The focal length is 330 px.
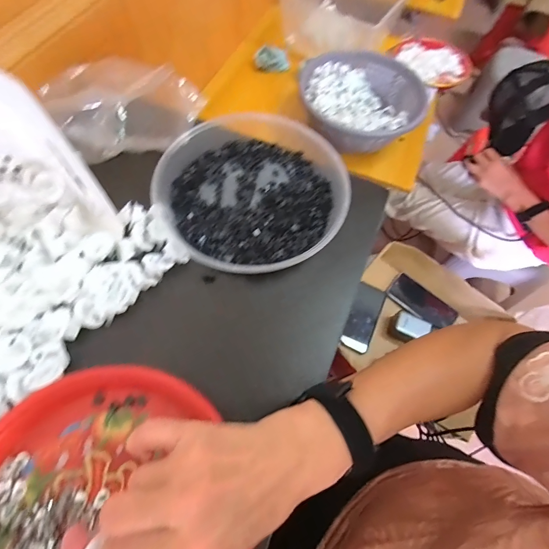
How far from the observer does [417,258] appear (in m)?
0.812

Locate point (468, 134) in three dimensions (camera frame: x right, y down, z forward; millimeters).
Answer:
(931, -678, 1563)

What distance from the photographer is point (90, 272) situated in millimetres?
349

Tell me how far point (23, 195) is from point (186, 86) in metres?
0.239

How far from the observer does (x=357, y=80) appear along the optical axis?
815mm

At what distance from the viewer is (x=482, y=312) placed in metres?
0.775

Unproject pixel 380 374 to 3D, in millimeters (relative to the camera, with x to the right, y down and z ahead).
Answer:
(86, 80, 270)

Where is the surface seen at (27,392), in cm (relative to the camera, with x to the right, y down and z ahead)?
(-22.5, 10.7, 29.7)

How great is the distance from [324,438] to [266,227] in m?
0.235

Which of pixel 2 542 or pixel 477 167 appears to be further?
pixel 477 167

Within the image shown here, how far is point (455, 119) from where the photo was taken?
168.5cm

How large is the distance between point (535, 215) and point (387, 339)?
42.1 centimetres

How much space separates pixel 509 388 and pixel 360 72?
856 millimetres

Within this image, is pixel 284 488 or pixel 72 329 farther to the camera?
pixel 72 329

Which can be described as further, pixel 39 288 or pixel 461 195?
pixel 461 195

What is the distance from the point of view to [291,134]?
17.05 inches

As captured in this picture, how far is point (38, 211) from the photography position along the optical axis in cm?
36.5

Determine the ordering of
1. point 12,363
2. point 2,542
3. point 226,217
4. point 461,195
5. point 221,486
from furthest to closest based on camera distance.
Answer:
point 461,195
point 226,217
point 12,363
point 2,542
point 221,486

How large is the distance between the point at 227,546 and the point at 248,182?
1.217 ft

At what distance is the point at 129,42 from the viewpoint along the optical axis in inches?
20.91

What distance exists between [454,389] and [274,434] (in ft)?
0.491

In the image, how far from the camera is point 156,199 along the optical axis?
37.1cm

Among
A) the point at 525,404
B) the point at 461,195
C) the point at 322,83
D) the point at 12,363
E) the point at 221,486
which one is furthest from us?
the point at 461,195
